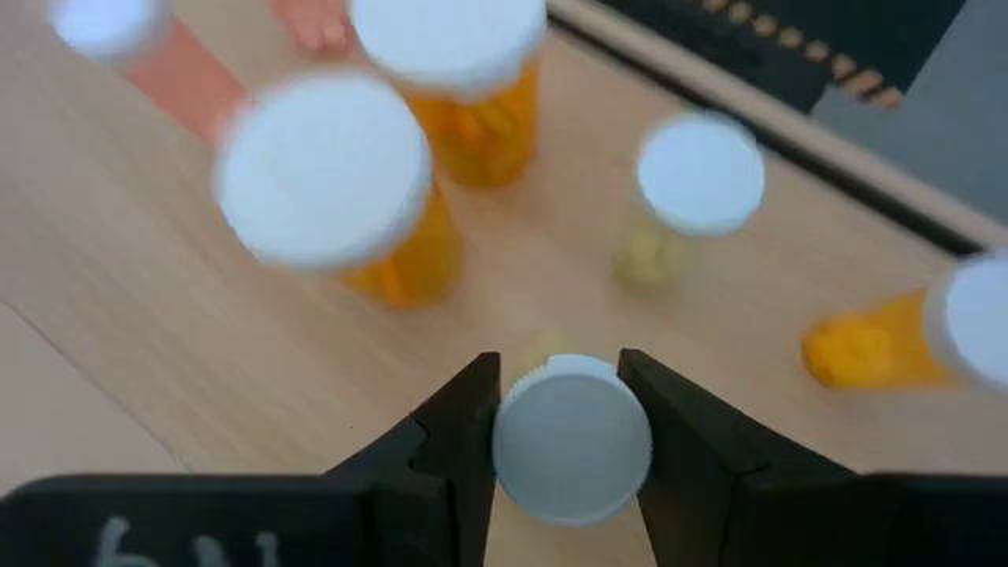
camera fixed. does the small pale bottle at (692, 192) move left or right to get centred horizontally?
Left
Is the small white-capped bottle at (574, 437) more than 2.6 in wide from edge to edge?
No
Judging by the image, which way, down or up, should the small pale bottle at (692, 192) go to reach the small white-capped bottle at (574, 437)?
Down
